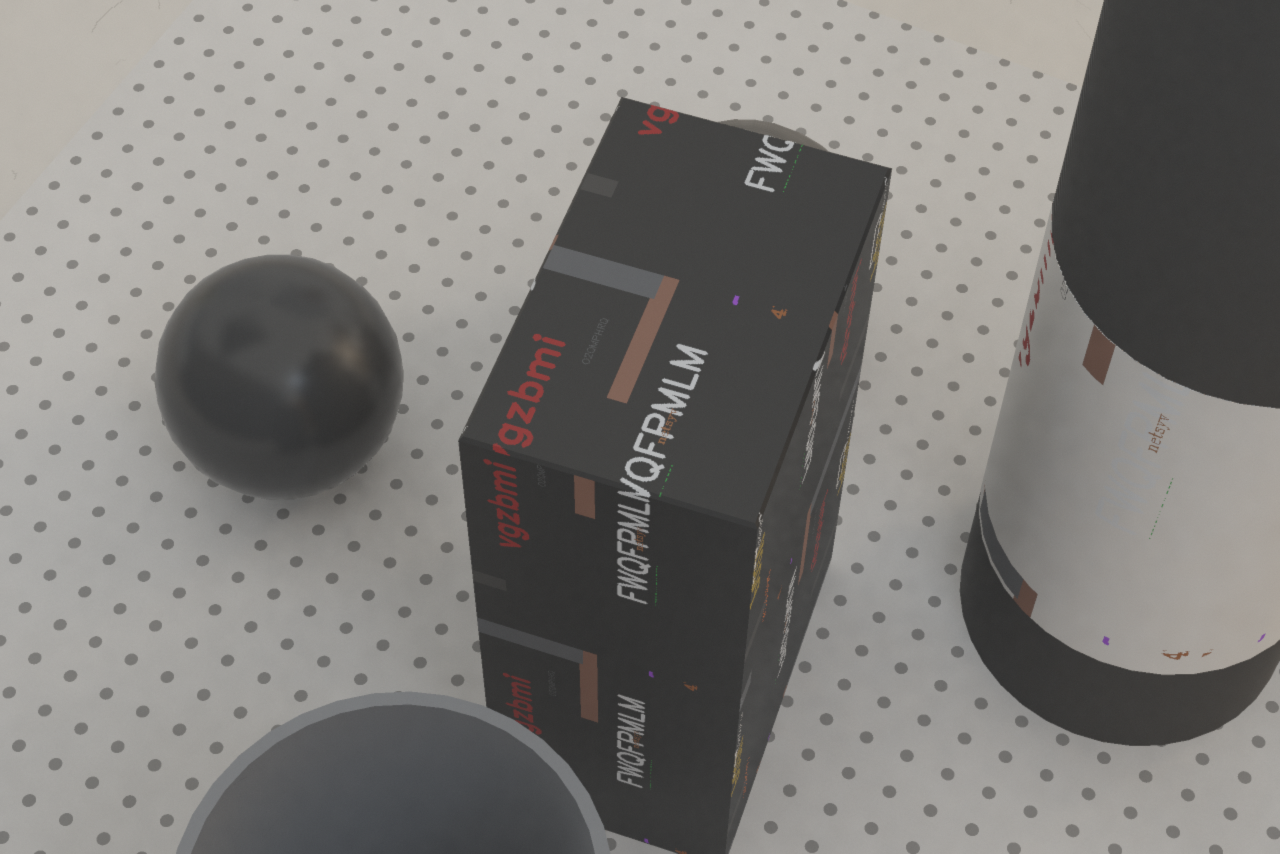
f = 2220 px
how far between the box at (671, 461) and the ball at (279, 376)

17.1 centimetres

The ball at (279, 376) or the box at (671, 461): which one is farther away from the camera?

The ball

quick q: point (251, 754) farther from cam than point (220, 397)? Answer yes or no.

No

